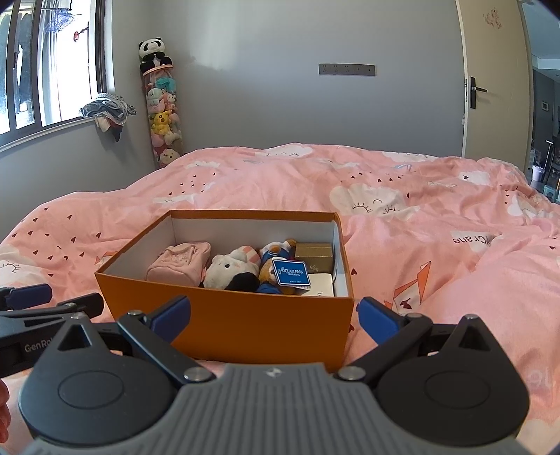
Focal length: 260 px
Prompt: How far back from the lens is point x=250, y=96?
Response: Close to 1846 millimetres.

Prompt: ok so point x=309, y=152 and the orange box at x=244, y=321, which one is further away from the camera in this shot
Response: Point x=309, y=152 is the more distant one.

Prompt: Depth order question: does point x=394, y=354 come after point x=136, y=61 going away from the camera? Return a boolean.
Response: False

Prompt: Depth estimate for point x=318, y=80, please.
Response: The depth is 1696 millimetres.

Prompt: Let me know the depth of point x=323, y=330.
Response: 238 millimetres, roughly.

